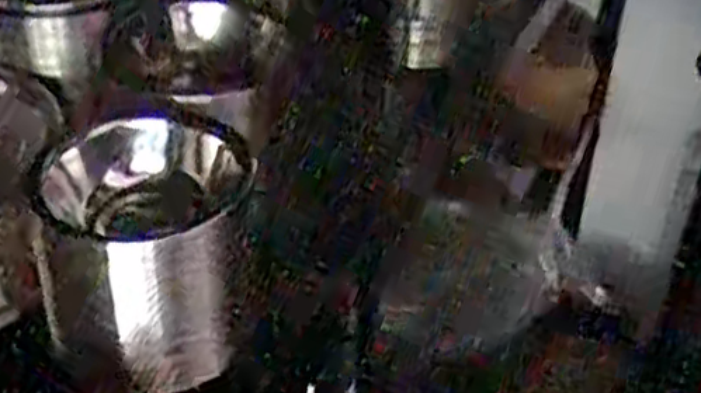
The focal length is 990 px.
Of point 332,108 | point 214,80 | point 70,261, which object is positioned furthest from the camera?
point 214,80

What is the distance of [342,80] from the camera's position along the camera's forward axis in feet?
1.753

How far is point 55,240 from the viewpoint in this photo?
1.658 ft

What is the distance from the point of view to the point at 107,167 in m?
0.541

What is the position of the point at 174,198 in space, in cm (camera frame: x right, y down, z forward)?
(-9.8, 0.1, 54.8)

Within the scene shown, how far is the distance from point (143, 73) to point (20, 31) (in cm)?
8.6

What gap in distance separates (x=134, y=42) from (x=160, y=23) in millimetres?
28

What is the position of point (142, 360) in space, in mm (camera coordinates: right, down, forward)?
(-114, 90, 541)

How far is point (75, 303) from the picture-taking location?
524 millimetres

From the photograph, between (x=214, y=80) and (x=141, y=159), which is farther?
(x=214, y=80)

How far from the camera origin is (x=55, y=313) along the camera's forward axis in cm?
53.3

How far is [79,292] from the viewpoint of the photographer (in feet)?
1.703

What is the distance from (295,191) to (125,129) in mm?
110

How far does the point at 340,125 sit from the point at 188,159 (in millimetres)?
90

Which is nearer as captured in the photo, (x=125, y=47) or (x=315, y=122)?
(x=315, y=122)

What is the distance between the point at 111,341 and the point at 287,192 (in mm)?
131

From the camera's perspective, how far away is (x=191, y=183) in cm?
54.7

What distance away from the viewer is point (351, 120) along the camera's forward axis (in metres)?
0.556

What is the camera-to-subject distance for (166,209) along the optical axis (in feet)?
1.791

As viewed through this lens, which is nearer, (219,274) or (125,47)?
(219,274)

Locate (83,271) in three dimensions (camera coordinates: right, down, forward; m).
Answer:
(-0.139, 0.039, 0.510)

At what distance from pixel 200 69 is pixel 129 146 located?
4.67 inches

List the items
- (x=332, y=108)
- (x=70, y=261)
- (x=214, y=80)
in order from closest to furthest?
(x=70, y=261), (x=332, y=108), (x=214, y=80)
